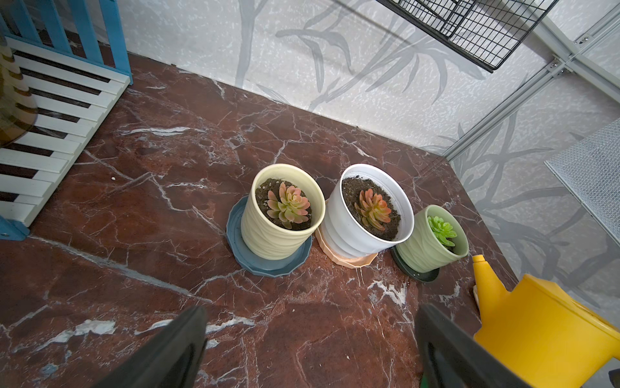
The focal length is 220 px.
Am I to the right of the watering can, meaning I should slide left? Write 1 for yes and 0 for no.
Answer: 0
Sideways adjustment for the white pot near (349, 240) (meters)?
Answer: My estimate is 0.060 m right.
how far from the succulent near (373, 209) are the gripper tips right now
I need it in meters.
Answer: The fingertips are 0.271 m from the succulent near (373, 209).
Distance from the jaw tips to the watering can along the approach axis (meters)?
Answer: That'd be 0.090 m.
How far sideways must you move the gripper to be aligned with the spout (meters)?
Answer: Roughly 0.274 m right for the spout.
up/down in my cam frame to face the watering can
Answer: Down, in the image.
